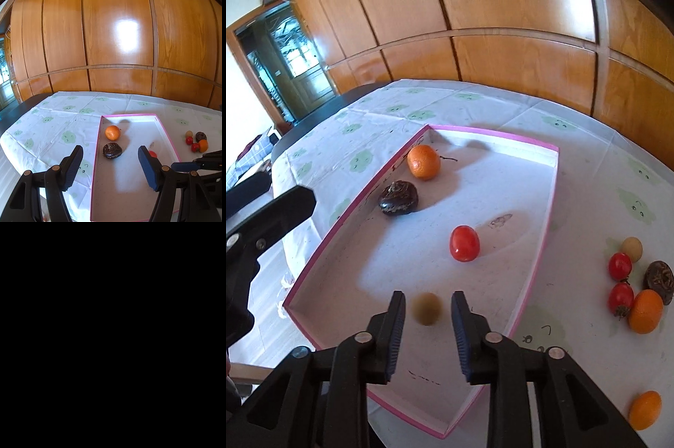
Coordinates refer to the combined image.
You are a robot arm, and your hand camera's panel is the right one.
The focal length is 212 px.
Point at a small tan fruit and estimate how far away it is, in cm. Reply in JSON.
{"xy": [427, 308], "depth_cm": 16.9}
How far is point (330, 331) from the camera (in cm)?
17.5
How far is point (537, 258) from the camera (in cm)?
14.4
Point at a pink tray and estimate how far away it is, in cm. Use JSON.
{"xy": [513, 253], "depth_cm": 17.8}
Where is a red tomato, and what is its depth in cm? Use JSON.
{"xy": [465, 244], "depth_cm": 16.9}
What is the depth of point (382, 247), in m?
0.21
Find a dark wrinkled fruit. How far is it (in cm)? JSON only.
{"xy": [398, 198], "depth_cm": 21.0}
